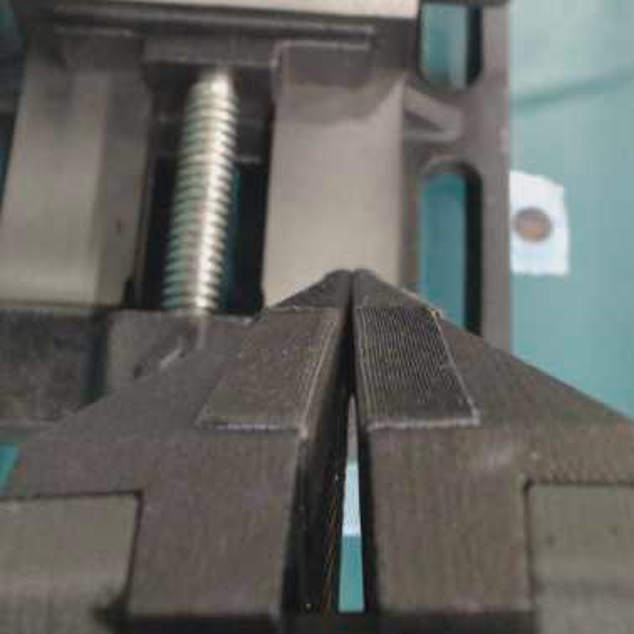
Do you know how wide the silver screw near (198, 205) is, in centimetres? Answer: 1.3
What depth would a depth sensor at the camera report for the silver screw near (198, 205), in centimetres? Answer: 24.5
